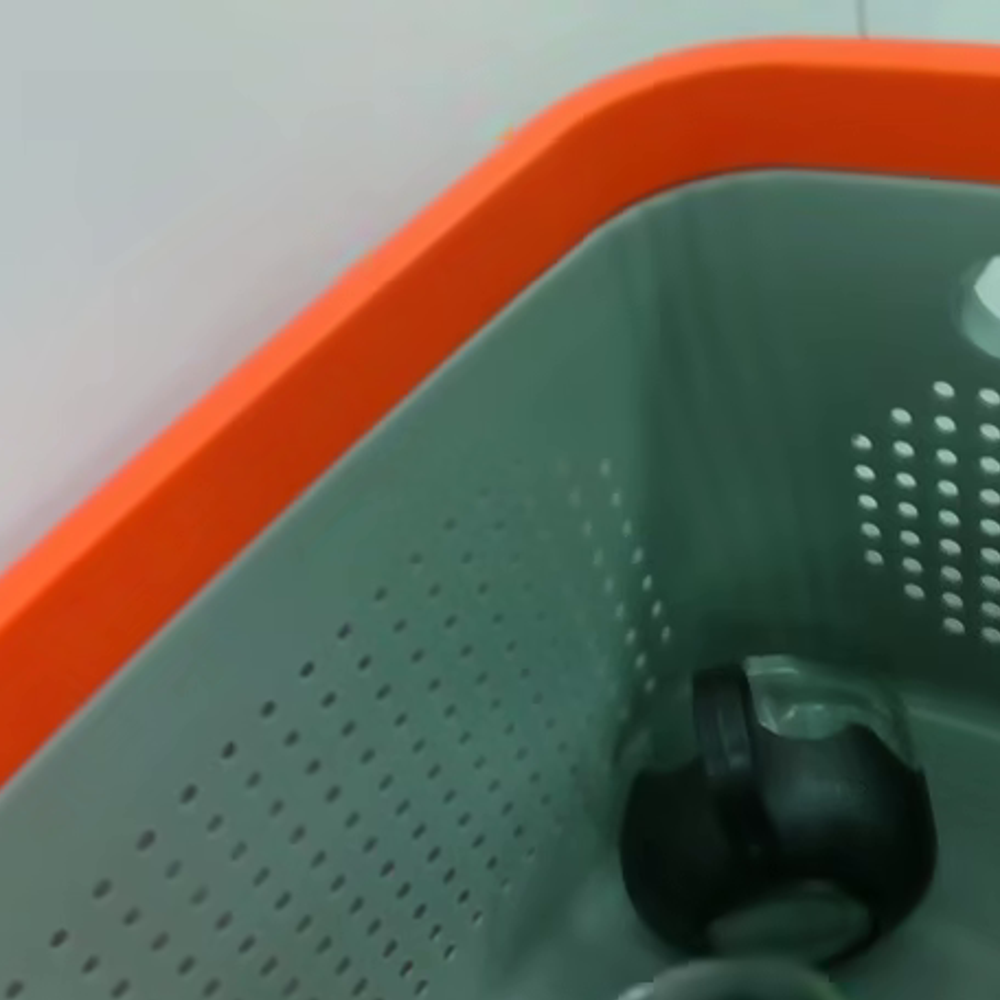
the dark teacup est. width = 2.9 inches
